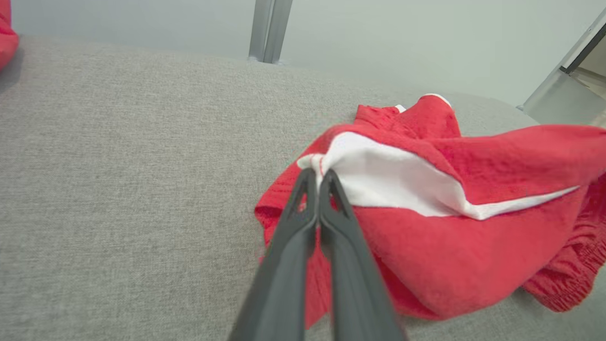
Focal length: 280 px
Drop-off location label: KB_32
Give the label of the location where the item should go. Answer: KB_32
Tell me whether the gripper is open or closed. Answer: The gripper is closed, with its tips together on the fabric.
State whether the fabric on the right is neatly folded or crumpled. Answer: The fabric is crumpled and bunched up.
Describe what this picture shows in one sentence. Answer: A gripper is holding a red and white piece of fabric above a grey textured surface, with a bit of another red item at the left edge.
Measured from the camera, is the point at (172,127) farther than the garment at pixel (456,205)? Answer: Yep.
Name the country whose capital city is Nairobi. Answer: Nairobi is the capital of Kenya.
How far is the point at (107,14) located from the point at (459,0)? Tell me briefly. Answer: The distance separating the point at (107,14) and the point at (459,0) is roughly 79 centimeters.
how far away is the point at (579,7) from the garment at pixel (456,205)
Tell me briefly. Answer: The straight-line distance between the garment at pixel (456,205) and the point at (579,7) is 108 centimeters.
